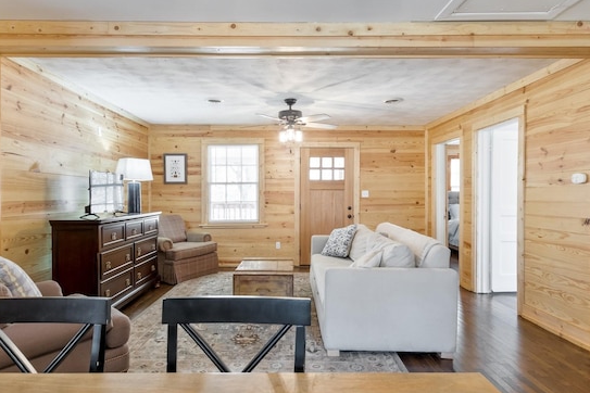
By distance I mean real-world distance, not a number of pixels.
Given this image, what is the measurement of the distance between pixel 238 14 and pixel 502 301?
418cm

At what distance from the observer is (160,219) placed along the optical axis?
18.7 ft

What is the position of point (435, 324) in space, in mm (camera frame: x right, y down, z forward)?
(1069, 974, 2753)

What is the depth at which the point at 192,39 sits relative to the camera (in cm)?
251

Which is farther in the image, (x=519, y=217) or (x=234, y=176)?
(x=234, y=176)

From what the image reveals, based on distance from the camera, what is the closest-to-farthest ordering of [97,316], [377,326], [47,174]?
[97,316], [377,326], [47,174]

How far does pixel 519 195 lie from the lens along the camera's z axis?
3.79m

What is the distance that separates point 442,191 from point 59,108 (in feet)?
17.7

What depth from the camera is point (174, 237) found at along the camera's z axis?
5.66 meters

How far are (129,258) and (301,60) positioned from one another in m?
2.87

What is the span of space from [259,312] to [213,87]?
3197 mm

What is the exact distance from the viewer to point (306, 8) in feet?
7.60

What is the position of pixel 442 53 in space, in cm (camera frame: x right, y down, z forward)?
(108, -105, 261)

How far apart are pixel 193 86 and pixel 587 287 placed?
13.5 feet

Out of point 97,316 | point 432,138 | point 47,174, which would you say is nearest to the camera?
point 97,316

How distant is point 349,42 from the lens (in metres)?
2.52

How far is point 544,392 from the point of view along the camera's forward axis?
2.31 meters

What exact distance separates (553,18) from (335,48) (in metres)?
1.51

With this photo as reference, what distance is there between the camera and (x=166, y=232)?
18.4 ft

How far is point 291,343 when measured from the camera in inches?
118

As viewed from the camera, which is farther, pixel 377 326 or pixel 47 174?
pixel 47 174

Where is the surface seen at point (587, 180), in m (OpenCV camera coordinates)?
(2.42, -0.13, 2.97)

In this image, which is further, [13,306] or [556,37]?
[556,37]
